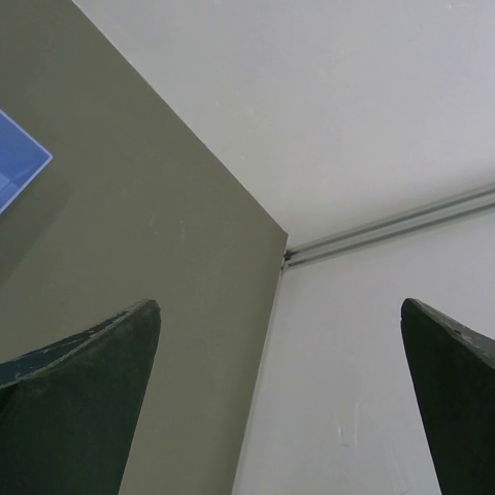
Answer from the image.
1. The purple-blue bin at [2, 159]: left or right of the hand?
Going by the photo, left.
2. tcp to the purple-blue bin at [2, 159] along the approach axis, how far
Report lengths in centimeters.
Around 21 centimeters forward.
